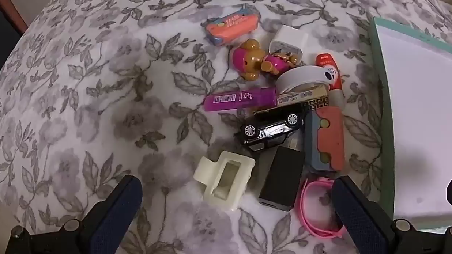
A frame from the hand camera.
Query: Suppose the fingers open to 0.5 inches. Is the tape roll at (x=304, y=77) too wide to slip between them?
[a] Yes
[b] No
Result: a
Query: Looking through the camera, how would the tape roll at (x=304, y=77) have to move, left/right, up/down and forward/back, to end up at the purple tube at (x=257, y=97)?
[a] right 2 inches / down 1 inch / forward 0 inches
[b] left 2 inches / down 1 inch / forward 0 inches
Result: b
